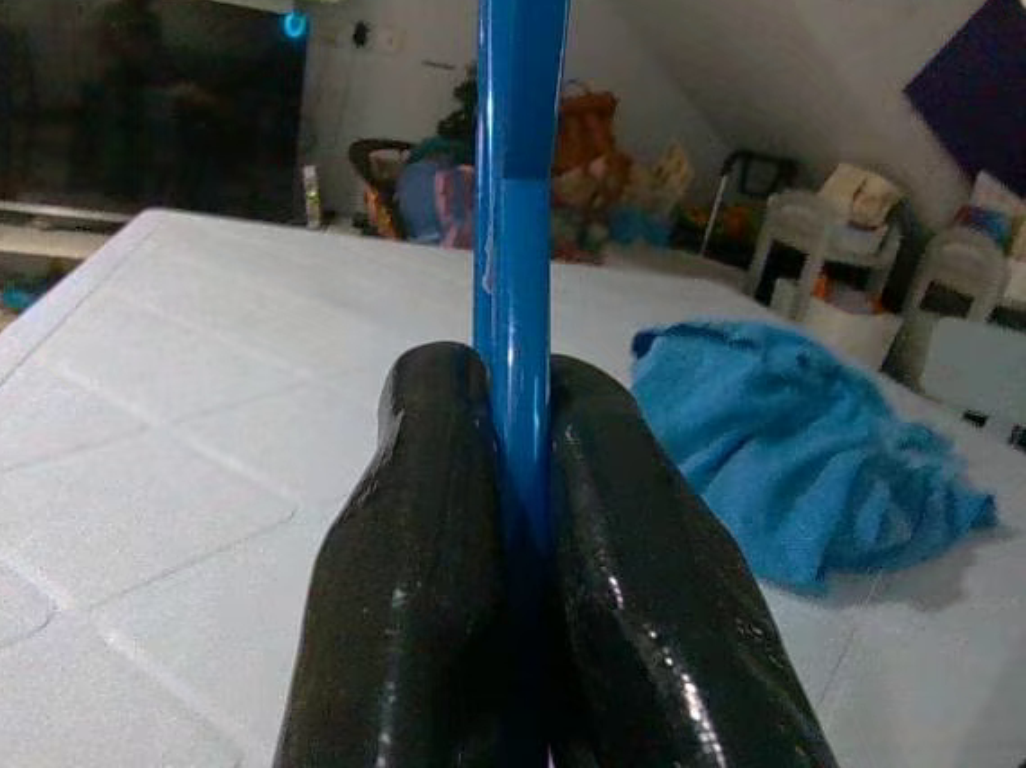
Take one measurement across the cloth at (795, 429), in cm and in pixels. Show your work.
Physical span: about 16.4 cm
Opposite edges: (717, 325), (898, 567)
Apparent span = sqrt((898 - 717)^2 + (567 - 325)^2) = 302 px
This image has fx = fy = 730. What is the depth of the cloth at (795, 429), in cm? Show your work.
Distance from the camera = focal length * physical span / apparent span = 730 * 16.4 / 302 = 39.6 cm
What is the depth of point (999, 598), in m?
0.391
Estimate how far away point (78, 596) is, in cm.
28.3
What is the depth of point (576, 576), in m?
0.061
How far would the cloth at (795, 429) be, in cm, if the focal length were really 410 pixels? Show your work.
Distance from the camera = focal length * physical span / apparent span = 410 * 16.4 / 302 = 22.3 cm
